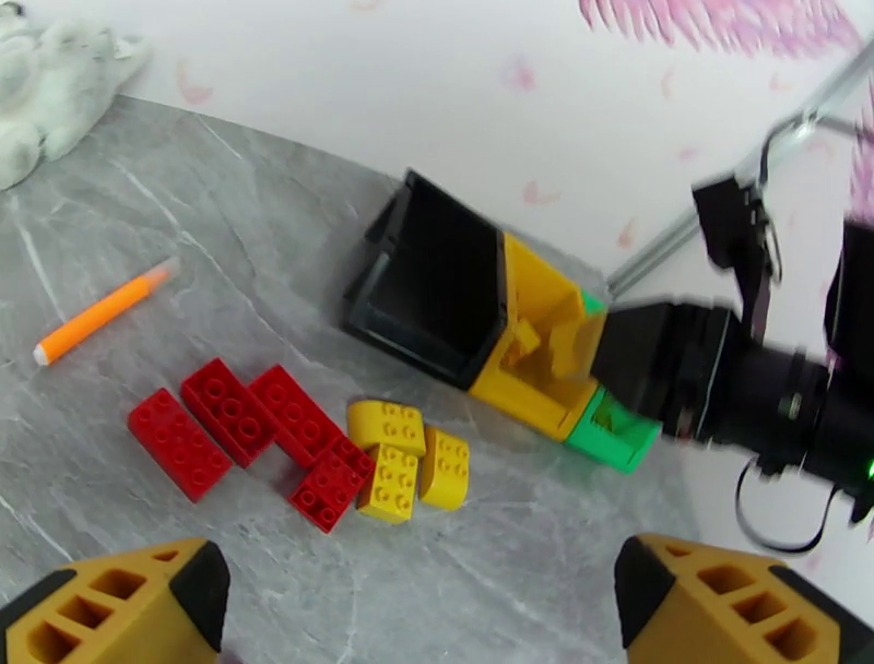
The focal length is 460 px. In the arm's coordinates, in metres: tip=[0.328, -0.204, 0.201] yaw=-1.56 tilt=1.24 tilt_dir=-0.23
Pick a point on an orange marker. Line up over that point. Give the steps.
Orange marker: at (138, 288)
Going straight down, the gripper lands at: (234, 604)
Gap right in the image ≈ -0.114 m
Gap up in the image ≈ 0.180 m
Image right, in the arm's axes = (cos(yaw), sin(yaw)) = (cos(-1.56), sin(-1.56)) = (0.011, -1.000)
Image up, in the arm's axes = (-sin(yaw), cos(yaw)) = (1.000, 0.011)
Move = gap right × image right + gap up × image up = -0.114 × (0.011, -1.000) + 0.180 × (1.000, 0.011) = (0.179, 0.116) m
Goal = tip + move = (0.328, -0.204) + (0.179, 0.116) = (0.507, -0.088) m
Distance to move = √(0.179² + 0.116²) = 0.213 m
Lined up before the move (within 0.02 m)? 0.213 ≥ 0.02, so no
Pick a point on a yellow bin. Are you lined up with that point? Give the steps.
Yellow bin: at (517, 383)
Going straight down, the gripper lands at: (234, 604)
Gap right in the image ≈ 0.195 m
Gap up in the image ≈ 0.202 m
Image right, in the arm's axes = (cos(yaw), sin(yaw)) = (cos(-1.56), sin(-1.56)) = (0.011, -1.000)
Image up, in the arm's axes = (-sin(yaw), cos(yaw)) = (1.000, 0.011)
Move = gap right × image right + gap up × image up = 0.195 × (0.011, -1.000) + 0.202 × (1.000, 0.011) = (0.204, -0.193) m
Goal = tip + move = (0.328, -0.204) + (0.204, -0.193) = (0.532, -0.397) m
Distance to move = √(0.204² + (-0.193)²) = 0.281 m
Lined up (within 0.02 m)? 0.281 ≥ 0.02, so no
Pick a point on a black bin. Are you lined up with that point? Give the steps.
Black bin: at (426, 300)
Going straight down, the gripper lands at: (234, 604)
Gap right in the image ≈ 0.111 m
Gap up in the image ≈ 0.268 m
Image right, in the arm's axes = (cos(yaw), sin(yaw)) = (cos(-1.56), sin(-1.56)) = (0.011, -1.000)
Image up, in the arm's axes = (-sin(yaw), cos(yaw)) = (1.000, 0.011)
Move = gap right × image right + gap up × image up = 0.111 × (0.011, -1.000) + 0.268 × (1.000, 0.011) = (0.269, -0.108) m
Goal = tip + move = (0.328, -0.204) + (0.269, -0.108) = (0.597, -0.312) m
Distance to move = √(0.269² + (-0.108)²) = 0.290 m
Lined up (within 0.02 m)? 0.290 ≥ 0.02, so no
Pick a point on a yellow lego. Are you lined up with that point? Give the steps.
Yellow lego: at (377, 423)
Going straight down, the gripper lands at: (234, 604)
Gap right in the image ≈ 0.079 m
Gap up in the image ≈ 0.141 m
Image right, in the arm's axes = (cos(yaw), sin(yaw)) = (cos(-1.56), sin(-1.56)) = (0.011, -1.000)
Image up, in the arm's axes = (-sin(yaw), cos(yaw)) = (1.000, 0.011)
Move = gap right × image right + gap up × image up = 0.079 × (0.011, -1.000) + 0.141 × (1.000, 0.011) = (0.142, -0.077) m
Goal = tip + move = (0.328, -0.204) + (0.142, -0.077) = (0.470, -0.281) m
Distance to move = √(0.142² + (-0.077)²) = 0.162 m
Lined up (within 0.02 m)? 0.162 ≥ 0.02, so no
